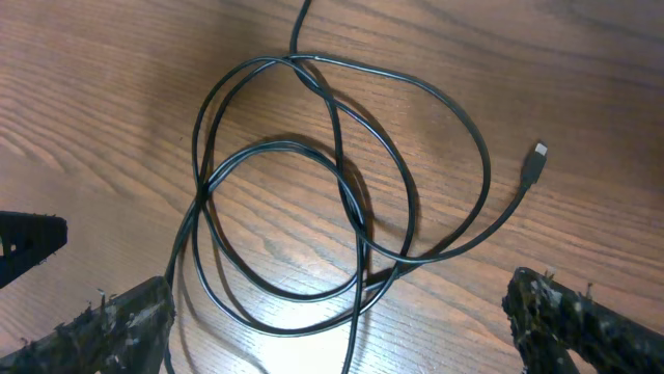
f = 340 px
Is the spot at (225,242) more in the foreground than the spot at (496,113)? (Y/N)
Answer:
N
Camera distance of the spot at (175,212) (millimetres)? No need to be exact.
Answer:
Depth: 309 mm.
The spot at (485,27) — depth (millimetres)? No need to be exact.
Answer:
I'd estimate 253 mm.
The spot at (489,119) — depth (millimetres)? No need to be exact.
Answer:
It's 246 mm away.
